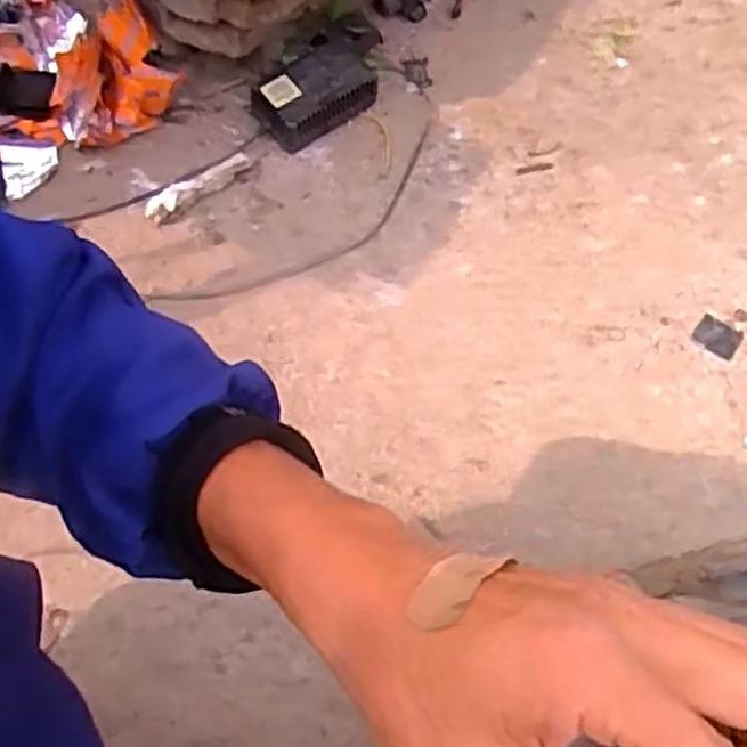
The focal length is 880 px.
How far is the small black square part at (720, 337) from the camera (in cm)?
100.3
